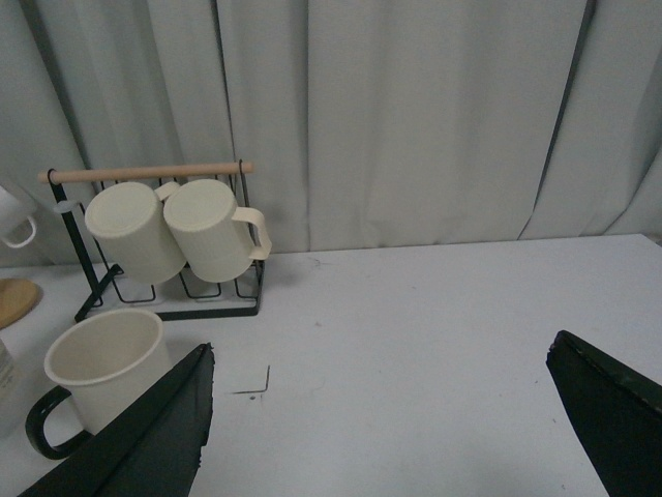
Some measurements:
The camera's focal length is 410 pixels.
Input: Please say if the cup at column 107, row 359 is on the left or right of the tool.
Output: left
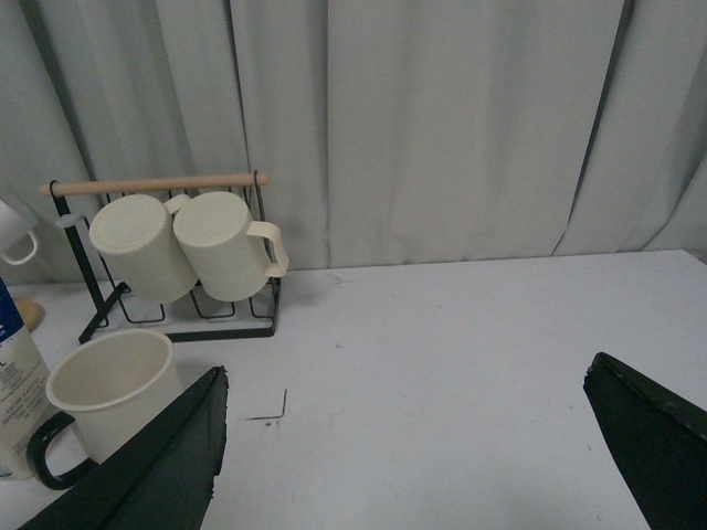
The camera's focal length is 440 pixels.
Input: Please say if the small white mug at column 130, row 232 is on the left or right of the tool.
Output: left
